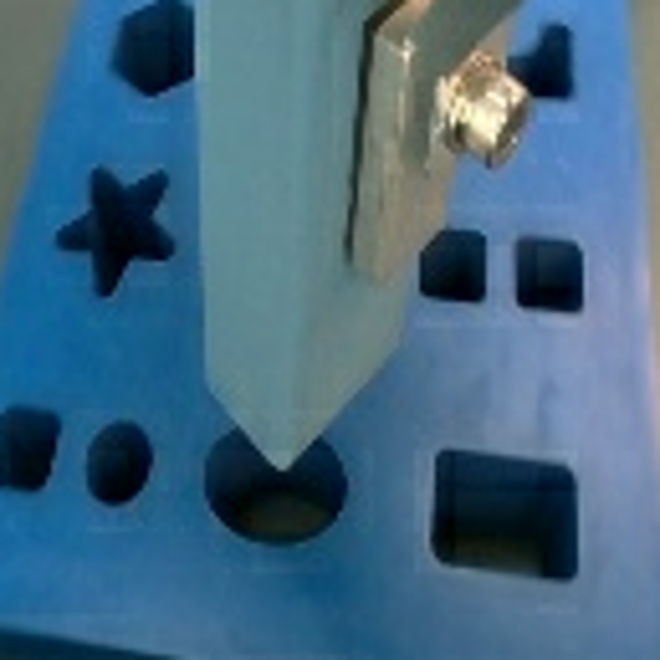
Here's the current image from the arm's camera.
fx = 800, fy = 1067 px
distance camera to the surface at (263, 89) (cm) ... 12.4
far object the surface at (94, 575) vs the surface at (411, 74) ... surface at (94, 575)
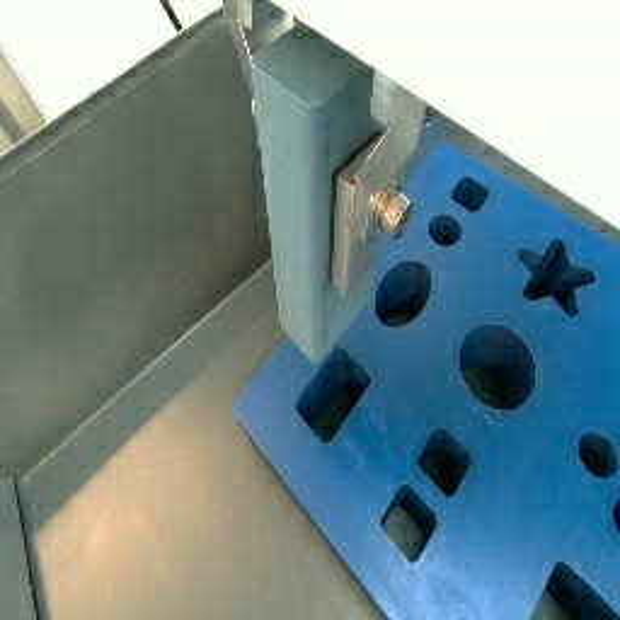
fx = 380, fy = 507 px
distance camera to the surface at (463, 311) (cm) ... 24.3
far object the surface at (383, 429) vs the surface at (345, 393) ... surface at (345, 393)
